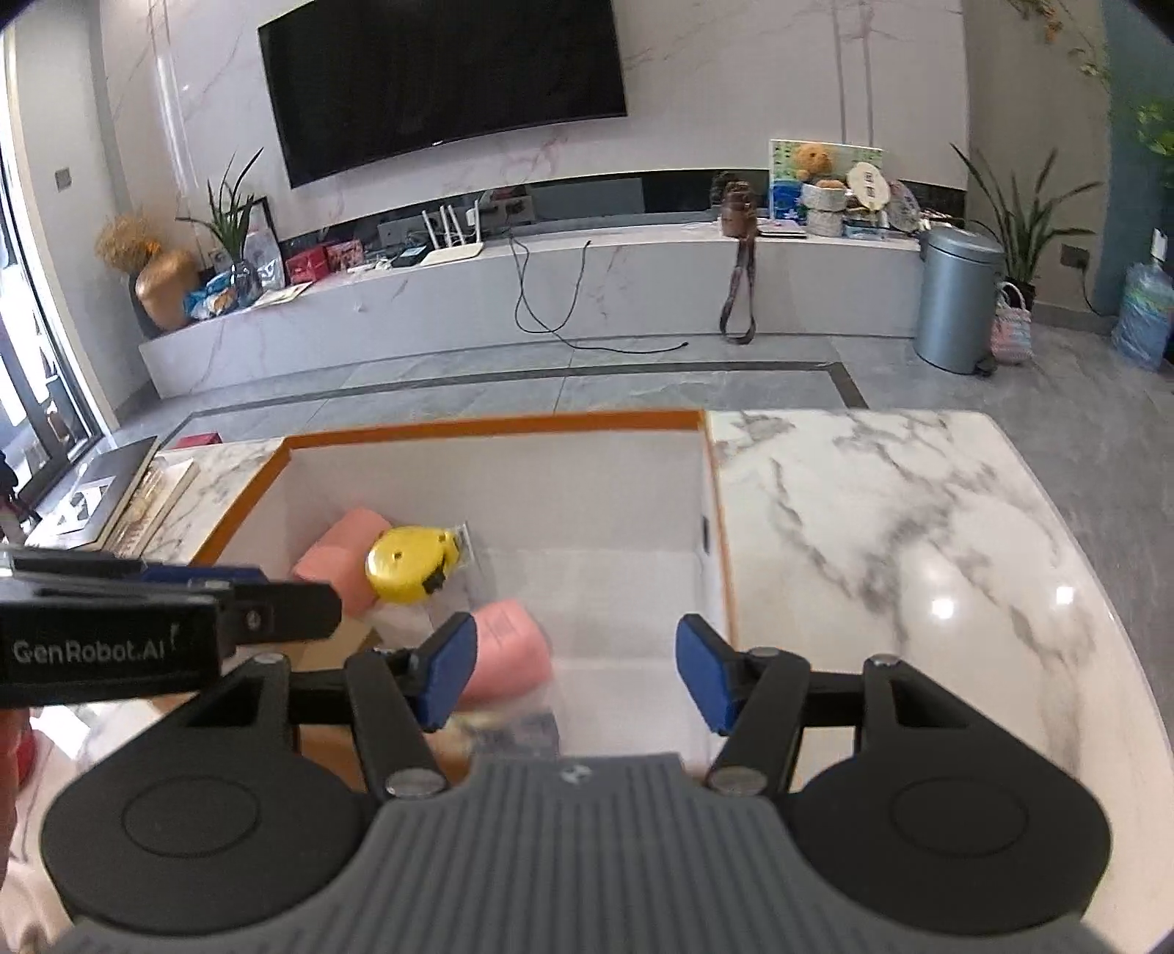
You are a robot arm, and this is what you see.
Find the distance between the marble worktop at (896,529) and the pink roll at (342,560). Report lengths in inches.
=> Roughly 15.7 inches
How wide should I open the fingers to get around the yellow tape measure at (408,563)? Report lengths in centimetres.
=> Roughly 5.9 centimetres
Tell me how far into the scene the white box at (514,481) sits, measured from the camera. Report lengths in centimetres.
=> Roughly 35.7 centimetres
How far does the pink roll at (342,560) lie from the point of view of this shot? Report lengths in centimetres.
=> Roughly 34.3 centimetres
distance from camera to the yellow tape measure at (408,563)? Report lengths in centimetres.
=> Roughly 31.1 centimetres
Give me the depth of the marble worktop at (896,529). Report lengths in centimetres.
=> Roughly 36.9 centimetres
